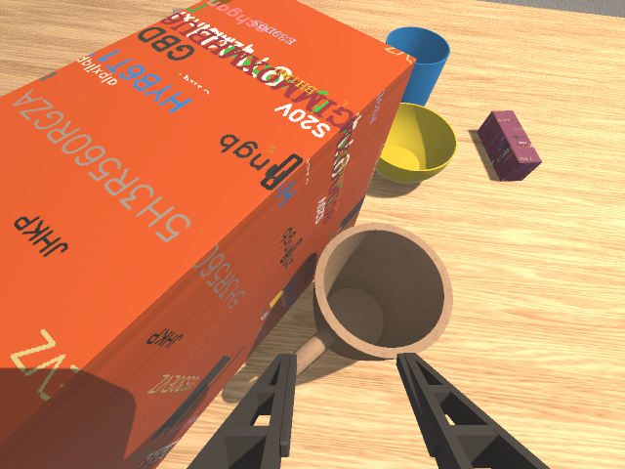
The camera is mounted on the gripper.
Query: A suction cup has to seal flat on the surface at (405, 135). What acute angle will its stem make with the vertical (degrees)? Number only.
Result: 51
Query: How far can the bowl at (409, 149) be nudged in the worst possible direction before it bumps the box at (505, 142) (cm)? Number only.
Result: 6.6
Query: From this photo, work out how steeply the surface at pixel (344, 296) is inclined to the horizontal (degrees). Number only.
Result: 0
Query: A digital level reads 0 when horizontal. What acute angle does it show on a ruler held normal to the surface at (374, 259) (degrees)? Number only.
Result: 3
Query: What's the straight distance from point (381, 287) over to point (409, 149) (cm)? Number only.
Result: 17.5
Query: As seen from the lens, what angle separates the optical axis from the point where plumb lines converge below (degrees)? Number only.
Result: 27
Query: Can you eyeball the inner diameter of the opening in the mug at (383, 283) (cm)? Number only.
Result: 6.4
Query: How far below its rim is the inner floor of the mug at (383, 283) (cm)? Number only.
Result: 9.5
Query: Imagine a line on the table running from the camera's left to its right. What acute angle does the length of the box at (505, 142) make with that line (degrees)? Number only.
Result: 85
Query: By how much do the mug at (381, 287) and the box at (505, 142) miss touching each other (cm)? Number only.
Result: 19.3
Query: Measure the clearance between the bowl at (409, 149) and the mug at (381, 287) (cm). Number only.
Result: 9.7
